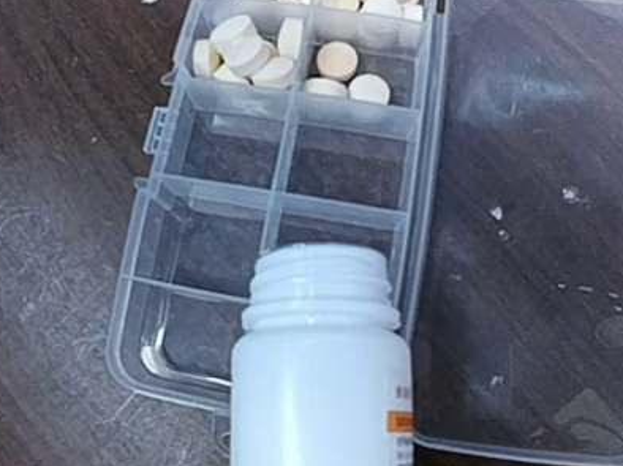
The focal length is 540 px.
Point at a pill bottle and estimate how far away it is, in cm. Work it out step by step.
Pixel: (321, 360)
Endpoints: (231, 409), (411, 409)
Apparent size = 411 - 231 = 180 px
Real size ≈ 3.0 cm
Depth = focal length * real size / apparent size = 540 * 3.0 / 180 = 9.0 cm
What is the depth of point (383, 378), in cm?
8.3
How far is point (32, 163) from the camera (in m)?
0.143
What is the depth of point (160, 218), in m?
0.129
